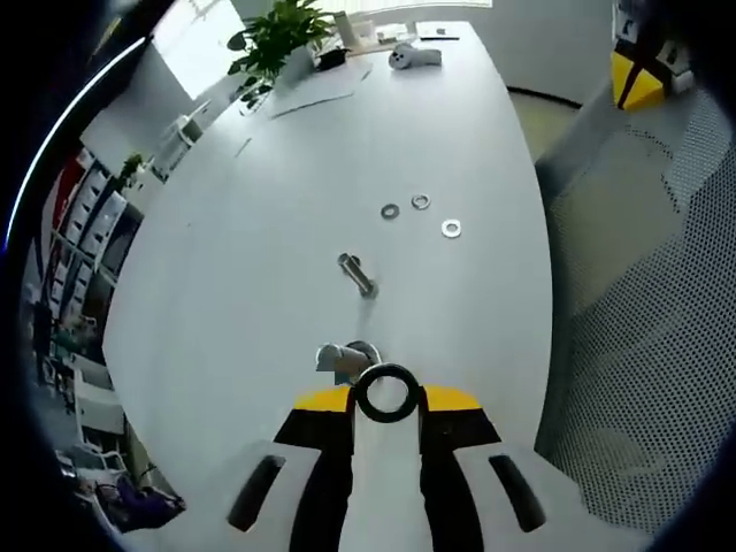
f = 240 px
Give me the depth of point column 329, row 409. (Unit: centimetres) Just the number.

8.0

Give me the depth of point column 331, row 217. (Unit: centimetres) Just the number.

26.7

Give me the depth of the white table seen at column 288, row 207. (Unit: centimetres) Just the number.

29.6

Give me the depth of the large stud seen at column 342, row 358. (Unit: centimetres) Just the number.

13.7

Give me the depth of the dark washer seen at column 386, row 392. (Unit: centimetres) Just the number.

18.1

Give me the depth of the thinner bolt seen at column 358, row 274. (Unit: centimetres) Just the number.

18.4

